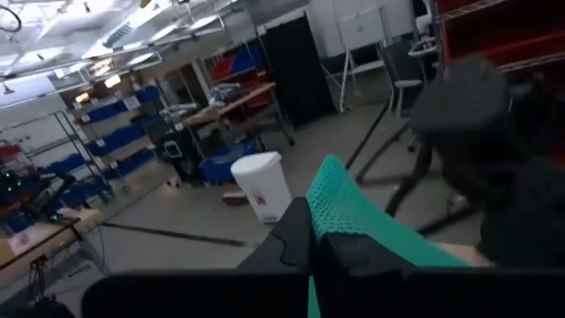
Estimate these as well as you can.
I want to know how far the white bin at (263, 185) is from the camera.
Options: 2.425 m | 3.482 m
2.425 m
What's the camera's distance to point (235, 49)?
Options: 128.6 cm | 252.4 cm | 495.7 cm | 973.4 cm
495.7 cm
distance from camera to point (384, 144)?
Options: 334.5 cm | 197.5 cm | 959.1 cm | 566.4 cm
334.5 cm
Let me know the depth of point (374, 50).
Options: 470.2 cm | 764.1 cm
470.2 cm
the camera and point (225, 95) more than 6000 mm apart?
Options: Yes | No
No
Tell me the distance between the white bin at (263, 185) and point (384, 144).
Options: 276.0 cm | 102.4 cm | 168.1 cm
168.1 cm
